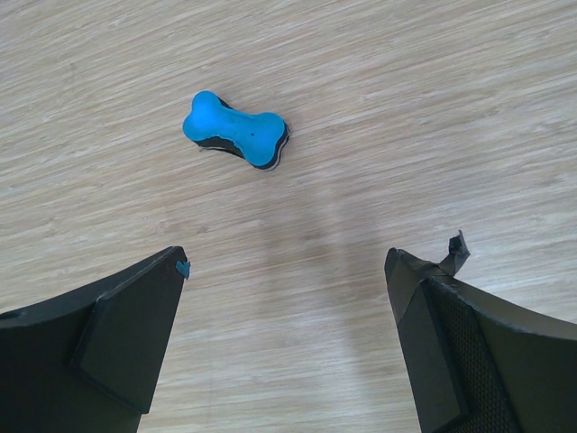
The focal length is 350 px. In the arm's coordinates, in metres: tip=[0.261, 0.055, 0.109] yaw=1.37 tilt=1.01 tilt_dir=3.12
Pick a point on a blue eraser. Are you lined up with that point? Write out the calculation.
Blue eraser: at (255, 137)
Going straight down, the gripper lands at: (323, 257)
Offset right in the picture: about -0.041 m
Offset up in the picture: about 0.079 m
Picture right, in the arm's axes = (cos(yaw), sin(yaw)) = (cos(1.37), sin(1.37)) = (0.199, 0.980)
Picture up, in the arm's axes = (-sin(yaw), cos(yaw)) = (-0.980, 0.199)
Move = offset right * picture right + offset up * picture up = -0.041 * (0.199, 0.980) + 0.079 * (-0.980, 0.199) = (-0.086, -0.024) m
New position = tip + move = (0.261, 0.055) + (-0.086, -0.024) = (0.175, 0.031) m
Length of the move = sqrt((-0.086)^2 + (-0.024)^2) = 0.089 m
Lined up (within 0.02 m)? 0.089 >= 0.02, so no
